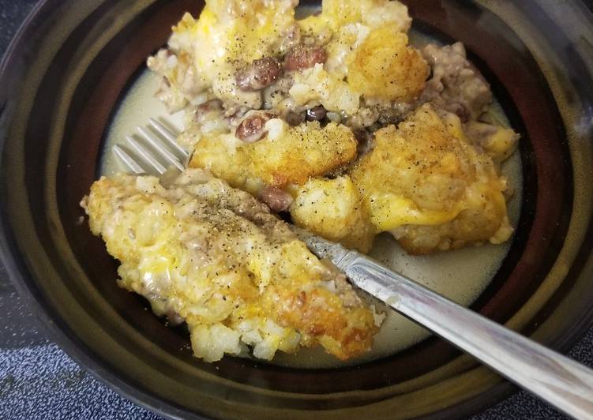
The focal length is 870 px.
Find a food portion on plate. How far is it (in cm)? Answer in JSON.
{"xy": [227, 268], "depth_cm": 30.4}
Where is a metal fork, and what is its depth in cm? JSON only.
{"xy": [152, 151], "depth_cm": 36.1}
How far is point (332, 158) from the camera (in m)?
0.33
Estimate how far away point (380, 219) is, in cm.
32.5
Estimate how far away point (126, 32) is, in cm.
36.6
